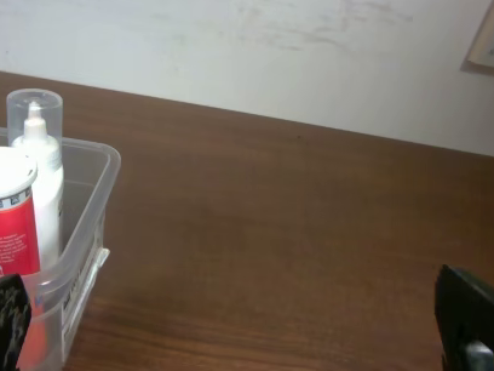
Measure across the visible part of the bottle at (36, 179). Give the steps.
Actual span ≈ 9.6 cm
Edges: (34, 96), (39, 263)
Span in the image = sqrt((39 - 34)^2 + (263 - 96)^2) = 167 px
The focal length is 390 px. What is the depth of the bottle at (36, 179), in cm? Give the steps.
Depth = focal length * actual span / span in the image = 390 * 9.6 / 167 = 22.4 cm
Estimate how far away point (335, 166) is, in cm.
52.7
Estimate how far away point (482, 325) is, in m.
0.072
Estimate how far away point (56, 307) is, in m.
0.185
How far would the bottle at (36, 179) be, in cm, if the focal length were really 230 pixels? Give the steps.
Depth = focal length * actual span / span in the image = 230 * 9.6 / 167 = 13.2 cm
